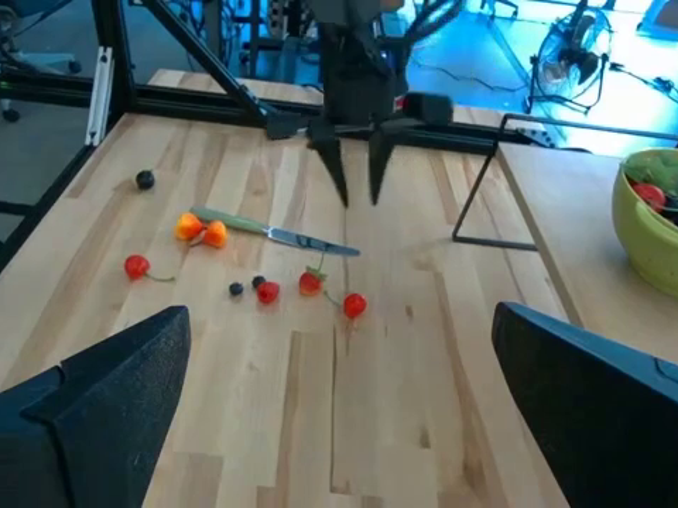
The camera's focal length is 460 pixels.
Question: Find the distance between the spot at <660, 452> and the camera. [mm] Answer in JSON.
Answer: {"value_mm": 70}

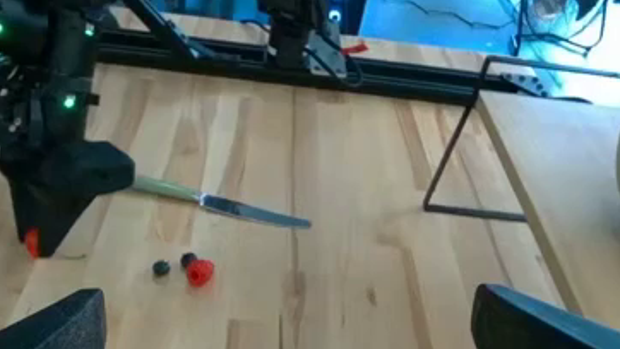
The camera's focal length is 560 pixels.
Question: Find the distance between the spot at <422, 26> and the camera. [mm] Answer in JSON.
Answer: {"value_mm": 3090}

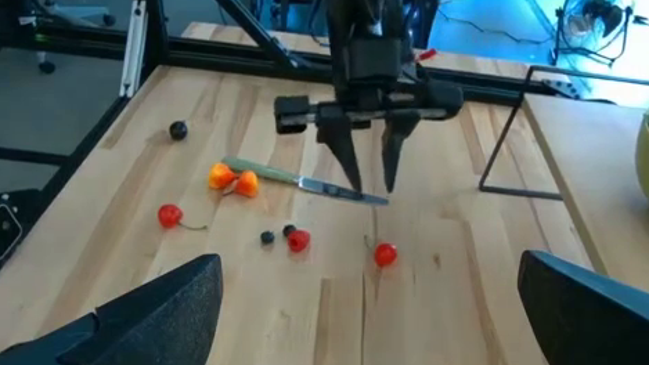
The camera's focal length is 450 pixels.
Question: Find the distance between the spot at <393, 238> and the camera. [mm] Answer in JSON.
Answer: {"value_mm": 519}

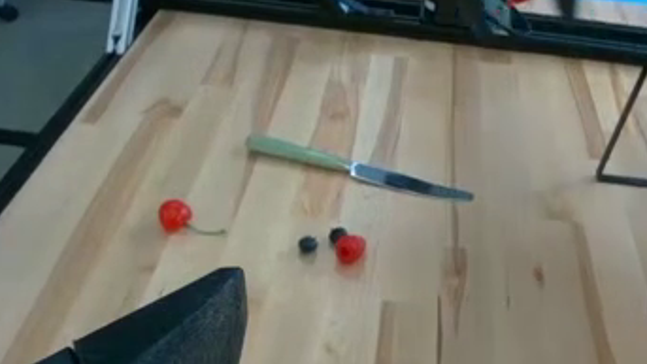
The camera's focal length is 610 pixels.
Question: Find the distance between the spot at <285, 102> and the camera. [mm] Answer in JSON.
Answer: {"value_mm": 658}

